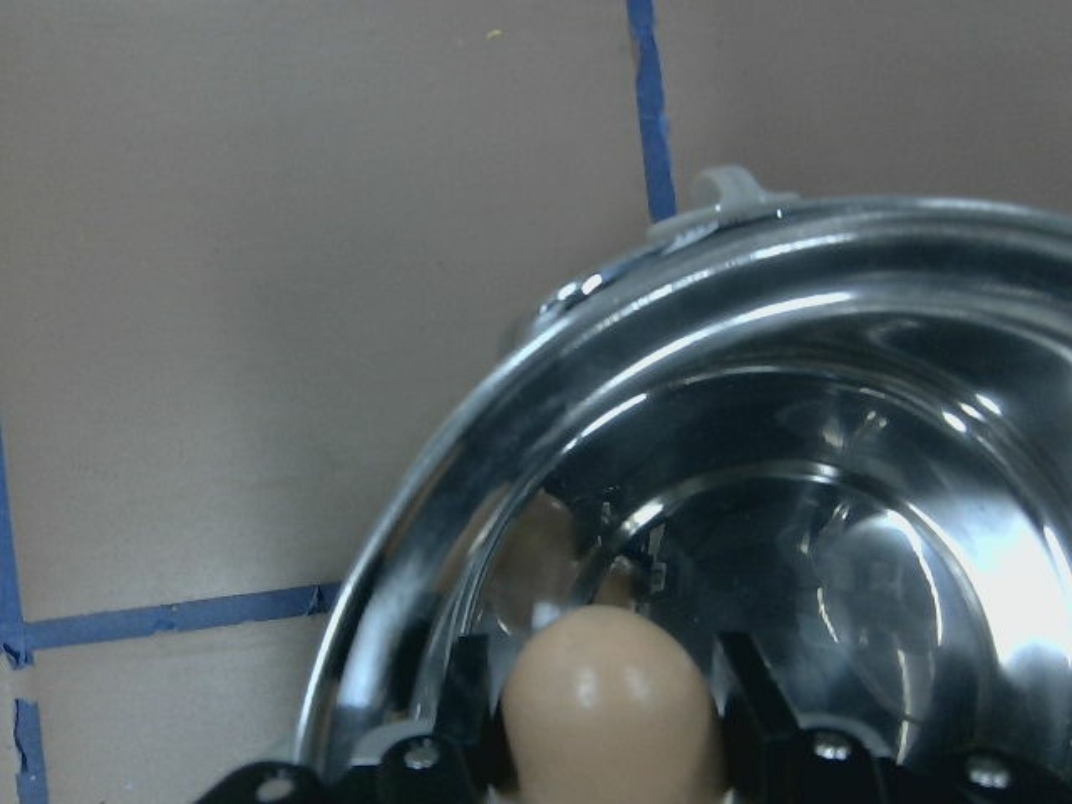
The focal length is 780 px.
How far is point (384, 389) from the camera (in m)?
0.27
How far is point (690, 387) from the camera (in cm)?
23.1
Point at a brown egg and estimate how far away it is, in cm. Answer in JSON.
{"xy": [608, 711], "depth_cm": 13.2}
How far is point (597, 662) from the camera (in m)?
0.14
